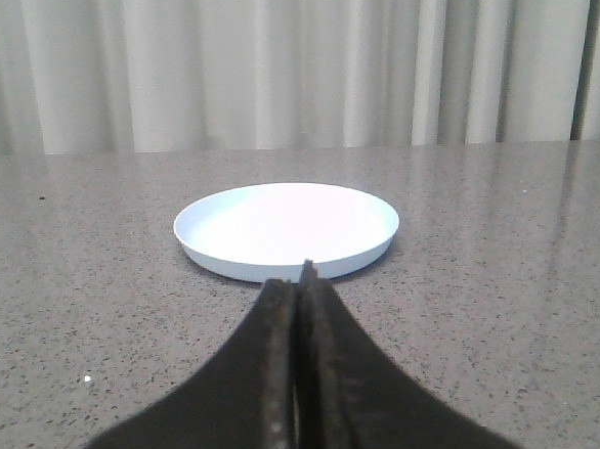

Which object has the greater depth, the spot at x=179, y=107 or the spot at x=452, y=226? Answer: The spot at x=179, y=107
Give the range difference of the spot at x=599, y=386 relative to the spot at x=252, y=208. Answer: -23.3 centimeters
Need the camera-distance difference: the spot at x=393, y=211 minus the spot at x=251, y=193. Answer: -7.3 centimeters
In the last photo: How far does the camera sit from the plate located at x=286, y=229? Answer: 44.5 centimeters
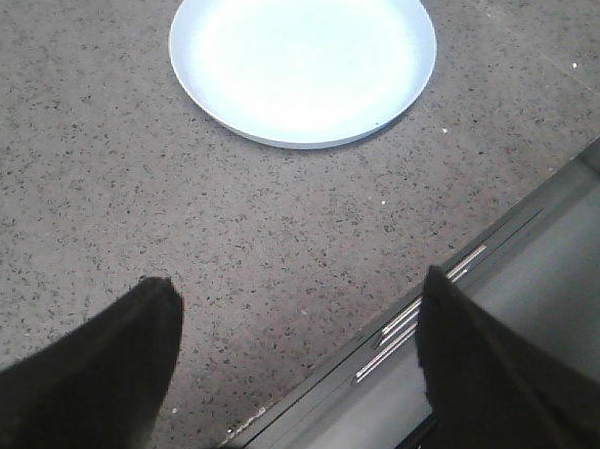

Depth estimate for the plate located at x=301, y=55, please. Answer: 36.0 centimeters
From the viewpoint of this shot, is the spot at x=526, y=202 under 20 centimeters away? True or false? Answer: False
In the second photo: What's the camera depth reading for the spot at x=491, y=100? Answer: 34.8 centimeters
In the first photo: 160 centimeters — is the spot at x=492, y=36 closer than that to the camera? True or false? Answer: True
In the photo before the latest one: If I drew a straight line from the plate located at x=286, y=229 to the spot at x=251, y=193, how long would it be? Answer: 7.1 centimeters
